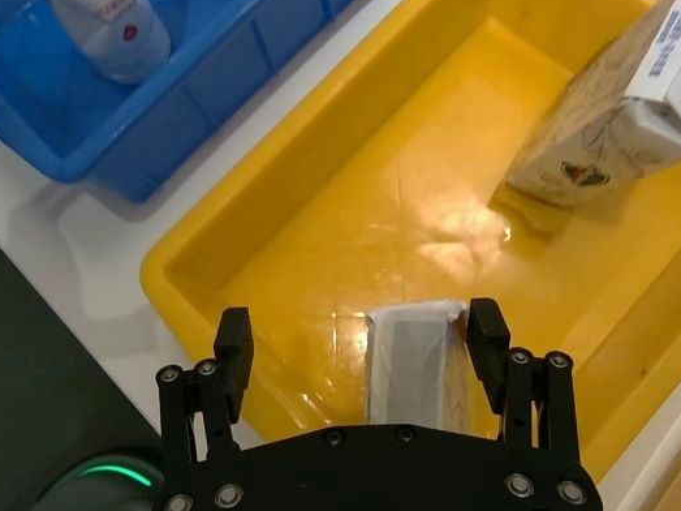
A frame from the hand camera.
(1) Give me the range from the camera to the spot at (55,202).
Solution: Approximately 29.6 cm.
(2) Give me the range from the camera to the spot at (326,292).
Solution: Approximately 26.9 cm.
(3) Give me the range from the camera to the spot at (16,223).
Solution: Approximately 29.6 cm.
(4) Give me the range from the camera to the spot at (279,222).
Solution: Approximately 26.6 cm.
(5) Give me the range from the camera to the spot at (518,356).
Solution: Approximately 15.4 cm.
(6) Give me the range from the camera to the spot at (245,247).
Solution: Approximately 25.8 cm.
